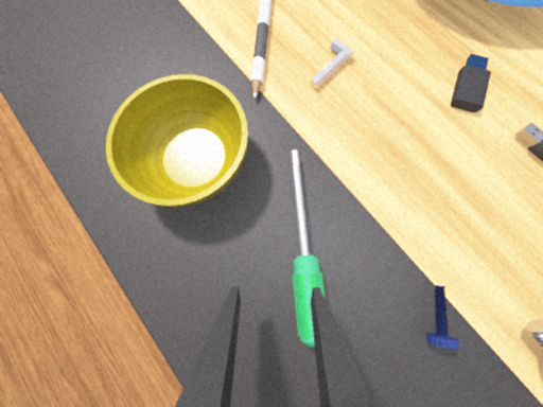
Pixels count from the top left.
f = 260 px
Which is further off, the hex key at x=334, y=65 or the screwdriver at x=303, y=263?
hex key

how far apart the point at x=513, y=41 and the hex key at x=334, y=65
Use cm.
13.3

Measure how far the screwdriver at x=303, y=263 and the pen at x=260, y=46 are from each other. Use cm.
15.5

